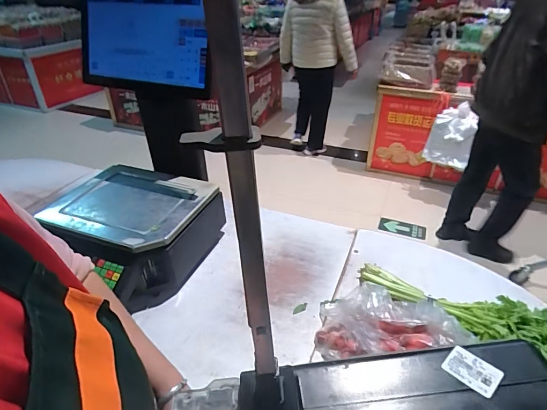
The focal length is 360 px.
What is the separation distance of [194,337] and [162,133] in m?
0.498

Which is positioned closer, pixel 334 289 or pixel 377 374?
pixel 377 374

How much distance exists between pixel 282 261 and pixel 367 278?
217 mm

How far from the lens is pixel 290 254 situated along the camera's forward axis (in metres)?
0.947

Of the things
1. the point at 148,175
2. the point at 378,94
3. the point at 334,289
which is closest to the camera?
the point at 334,289

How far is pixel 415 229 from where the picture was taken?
2.247m

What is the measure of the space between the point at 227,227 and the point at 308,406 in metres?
0.766

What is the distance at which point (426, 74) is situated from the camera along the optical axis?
7.295ft

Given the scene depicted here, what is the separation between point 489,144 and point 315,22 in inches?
48.18

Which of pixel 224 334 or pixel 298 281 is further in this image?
pixel 298 281

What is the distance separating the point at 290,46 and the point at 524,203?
6.185 feet

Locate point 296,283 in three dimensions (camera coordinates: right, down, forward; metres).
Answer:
(0.055, 0.189, 0.871)

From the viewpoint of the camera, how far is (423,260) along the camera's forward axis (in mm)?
920

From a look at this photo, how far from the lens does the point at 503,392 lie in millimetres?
281

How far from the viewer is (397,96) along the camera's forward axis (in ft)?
7.804

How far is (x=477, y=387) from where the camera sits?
0.285m

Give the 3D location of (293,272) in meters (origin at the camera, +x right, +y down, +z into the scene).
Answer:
(0.050, 0.169, 0.900)

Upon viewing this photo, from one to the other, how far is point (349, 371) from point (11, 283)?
0.266 metres

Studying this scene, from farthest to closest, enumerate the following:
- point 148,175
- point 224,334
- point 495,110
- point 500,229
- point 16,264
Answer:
point 500,229 → point 495,110 → point 148,175 → point 224,334 → point 16,264

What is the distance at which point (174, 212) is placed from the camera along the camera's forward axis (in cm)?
84.0

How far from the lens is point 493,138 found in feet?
5.659

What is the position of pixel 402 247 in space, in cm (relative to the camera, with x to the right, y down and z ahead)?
(34.6, 11.4, 96.3)

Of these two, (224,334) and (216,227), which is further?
(216,227)
